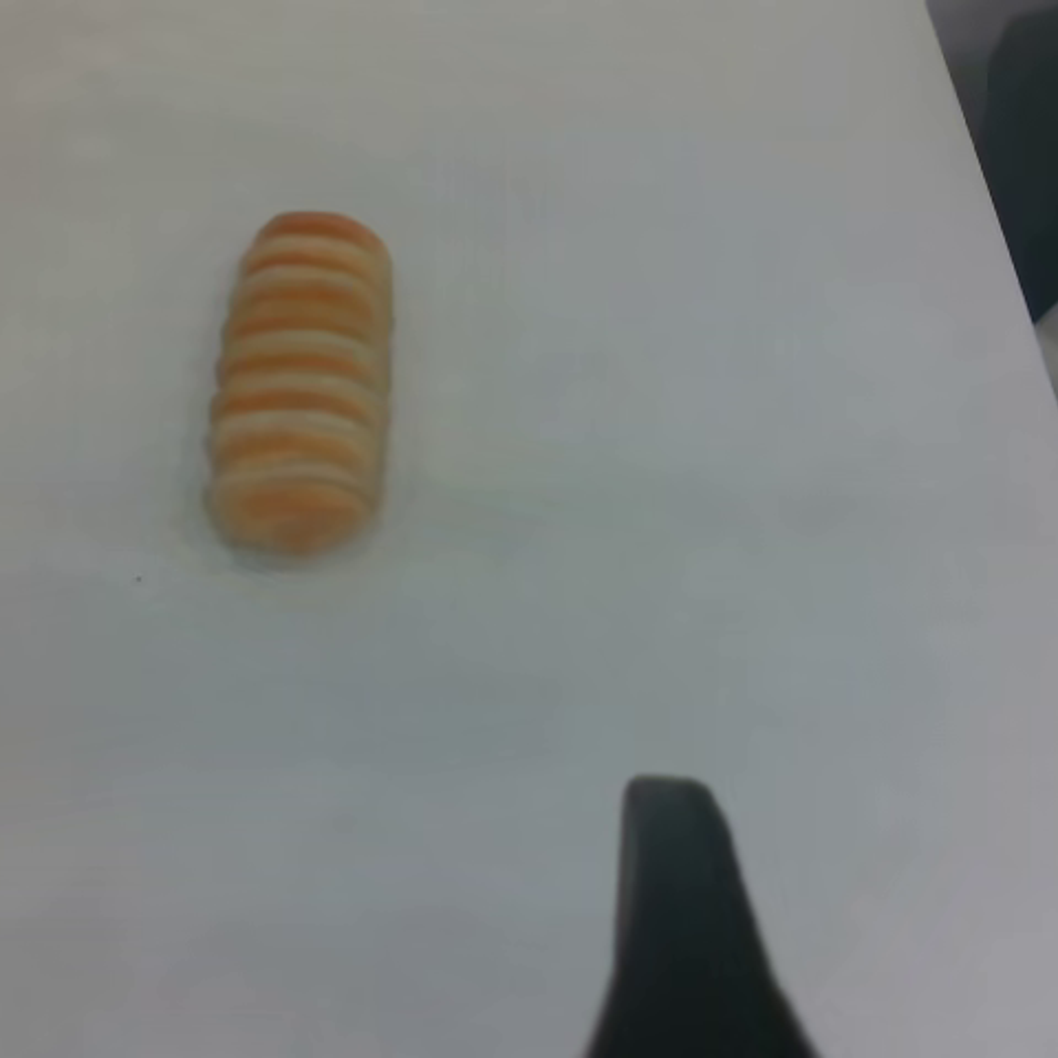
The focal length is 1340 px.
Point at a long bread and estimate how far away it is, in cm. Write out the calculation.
Location: (294, 380)
Endpoints: (216, 381), (392, 392)
Apparent size = √((392 − 216)² + (392 − 381)²) = 176 px
Physical size ≈ 6.3 cm
Depth = focal length × physical size / apparent size = 1340 × 6.3 / 176 = 48.0 cm
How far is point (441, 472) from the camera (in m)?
0.503
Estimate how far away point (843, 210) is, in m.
0.589
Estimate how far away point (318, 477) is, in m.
0.451
